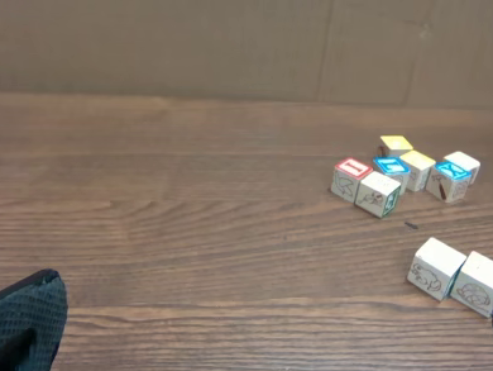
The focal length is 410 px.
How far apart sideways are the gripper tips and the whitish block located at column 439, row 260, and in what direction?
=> Right by 12.8 centimetres.
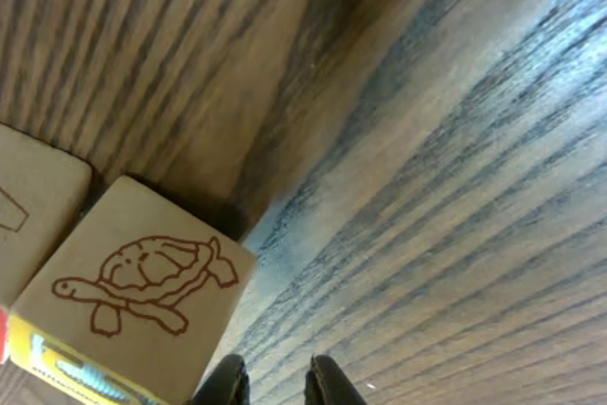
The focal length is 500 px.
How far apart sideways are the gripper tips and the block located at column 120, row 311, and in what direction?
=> Left by 2.3 centimetres.
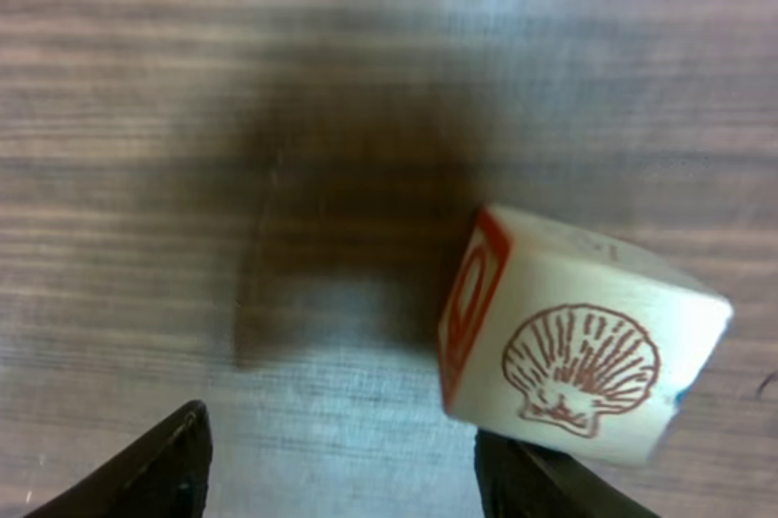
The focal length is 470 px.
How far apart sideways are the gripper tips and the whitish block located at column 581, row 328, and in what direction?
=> Right by 3.3 centimetres.
